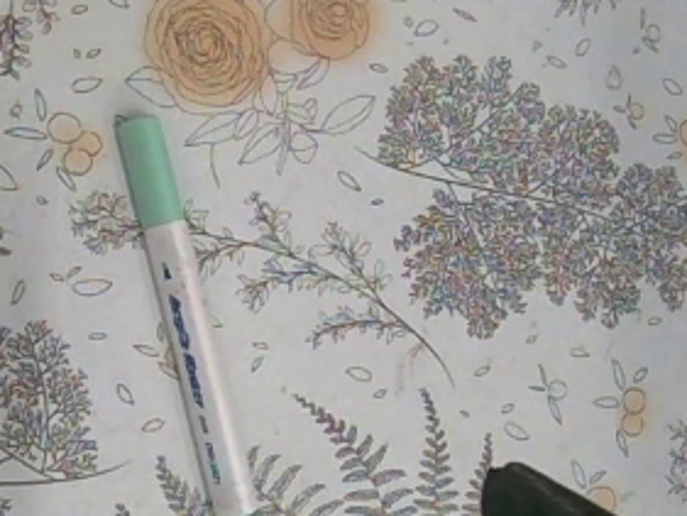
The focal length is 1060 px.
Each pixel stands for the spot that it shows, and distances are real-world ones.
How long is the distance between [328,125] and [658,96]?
0.414 ft

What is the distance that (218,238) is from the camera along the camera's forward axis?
0.310 metres

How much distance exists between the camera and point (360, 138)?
333 mm

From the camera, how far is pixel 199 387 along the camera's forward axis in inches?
11.67

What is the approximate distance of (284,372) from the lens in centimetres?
31.6

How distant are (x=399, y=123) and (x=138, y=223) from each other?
0.300 feet

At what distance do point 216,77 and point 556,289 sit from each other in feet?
0.437

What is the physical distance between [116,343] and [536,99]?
0.163 meters

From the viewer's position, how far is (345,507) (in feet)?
1.054

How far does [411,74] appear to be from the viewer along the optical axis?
13.51 inches

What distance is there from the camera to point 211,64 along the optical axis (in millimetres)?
313

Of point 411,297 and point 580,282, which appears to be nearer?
point 411,297

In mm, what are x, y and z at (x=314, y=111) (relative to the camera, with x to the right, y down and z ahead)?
(-10, -44, 327)

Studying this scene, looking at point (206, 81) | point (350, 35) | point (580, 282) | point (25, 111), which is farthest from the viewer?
point (580, 282)

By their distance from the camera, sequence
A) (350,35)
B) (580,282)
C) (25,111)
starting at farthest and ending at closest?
(580,282) → (350,35) → (25,111)

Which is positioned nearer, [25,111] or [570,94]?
[25,111]

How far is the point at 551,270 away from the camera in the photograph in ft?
1.183

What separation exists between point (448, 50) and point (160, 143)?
10.5cm

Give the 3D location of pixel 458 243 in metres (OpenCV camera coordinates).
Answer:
(0.035, -0.004, 0.346)

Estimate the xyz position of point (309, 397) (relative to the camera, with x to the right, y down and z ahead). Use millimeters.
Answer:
(-11, 42, 319)

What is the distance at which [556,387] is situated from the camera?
1.175ft

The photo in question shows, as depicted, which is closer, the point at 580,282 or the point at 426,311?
the point at 426,311

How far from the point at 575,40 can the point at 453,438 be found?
140 millimetres
